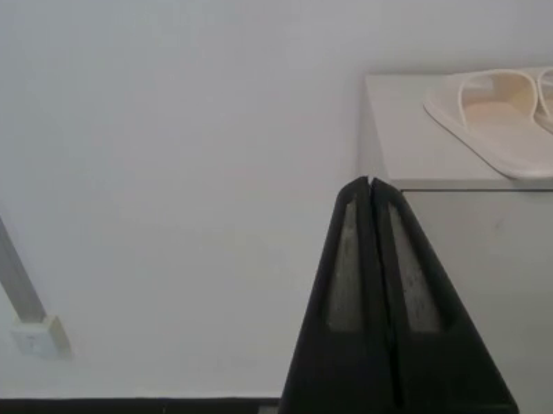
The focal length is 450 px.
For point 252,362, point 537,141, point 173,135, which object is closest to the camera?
point 537,141

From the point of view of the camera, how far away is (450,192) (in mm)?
300

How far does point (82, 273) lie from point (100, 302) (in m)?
0.058

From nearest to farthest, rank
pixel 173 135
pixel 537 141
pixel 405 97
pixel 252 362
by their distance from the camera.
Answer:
pixel 537 141
pixel 405 97
pixel 173 135
pixel 252 362

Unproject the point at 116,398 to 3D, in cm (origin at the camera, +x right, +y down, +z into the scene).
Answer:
(-28.5, 34.7, 84.3)

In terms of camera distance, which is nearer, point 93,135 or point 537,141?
point 537,141

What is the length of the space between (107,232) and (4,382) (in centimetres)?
40.5

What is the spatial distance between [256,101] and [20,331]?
52.5 cm

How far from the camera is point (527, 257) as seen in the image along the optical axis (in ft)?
1.079

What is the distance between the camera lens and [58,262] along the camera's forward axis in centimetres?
68.9

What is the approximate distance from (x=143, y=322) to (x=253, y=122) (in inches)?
15.29

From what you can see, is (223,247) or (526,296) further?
(223,247)

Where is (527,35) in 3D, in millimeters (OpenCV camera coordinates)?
(292, -201, 489)

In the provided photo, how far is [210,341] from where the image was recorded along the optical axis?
2.492 feet

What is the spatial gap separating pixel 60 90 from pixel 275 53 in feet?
0.842

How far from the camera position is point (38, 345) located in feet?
2.482

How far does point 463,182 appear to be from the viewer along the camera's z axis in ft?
0.973

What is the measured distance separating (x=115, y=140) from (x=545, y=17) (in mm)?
533

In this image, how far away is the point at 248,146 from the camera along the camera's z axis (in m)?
0.577

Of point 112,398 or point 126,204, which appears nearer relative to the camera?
point 126,204

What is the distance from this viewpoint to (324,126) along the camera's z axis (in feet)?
1.820

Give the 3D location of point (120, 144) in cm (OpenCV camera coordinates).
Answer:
(-19.1, -7.8, 58.7)

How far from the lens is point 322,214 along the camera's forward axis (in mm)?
611
